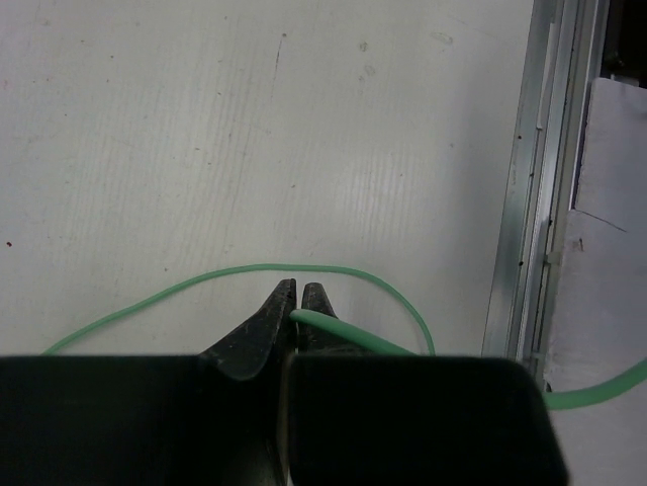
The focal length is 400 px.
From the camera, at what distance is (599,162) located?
259 millimetres

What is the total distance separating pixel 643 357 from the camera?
0.260 metres

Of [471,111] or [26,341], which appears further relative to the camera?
[471,111]

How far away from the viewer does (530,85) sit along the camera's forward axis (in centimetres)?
25.9

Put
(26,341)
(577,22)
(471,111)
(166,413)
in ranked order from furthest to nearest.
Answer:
(577,22), (471,111), (26,341), (166,413)

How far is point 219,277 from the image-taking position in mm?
227

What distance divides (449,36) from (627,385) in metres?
0.254

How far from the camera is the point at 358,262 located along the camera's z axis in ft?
0.781

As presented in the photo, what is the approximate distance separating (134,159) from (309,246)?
11.1 centimetres

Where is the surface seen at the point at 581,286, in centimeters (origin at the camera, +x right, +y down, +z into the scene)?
(17.3, 2.5, 25.5)

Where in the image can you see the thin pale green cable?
(253,268)

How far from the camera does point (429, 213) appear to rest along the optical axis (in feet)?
0.803

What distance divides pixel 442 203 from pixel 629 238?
0.434 ft

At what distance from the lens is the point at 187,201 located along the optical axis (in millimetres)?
226

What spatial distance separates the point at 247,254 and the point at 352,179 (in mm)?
77

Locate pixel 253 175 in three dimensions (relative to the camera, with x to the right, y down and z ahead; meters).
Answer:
(-0.036, -0.041, 0.231)

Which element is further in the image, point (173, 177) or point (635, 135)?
point (635, 135)

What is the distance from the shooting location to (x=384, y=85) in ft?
0.795
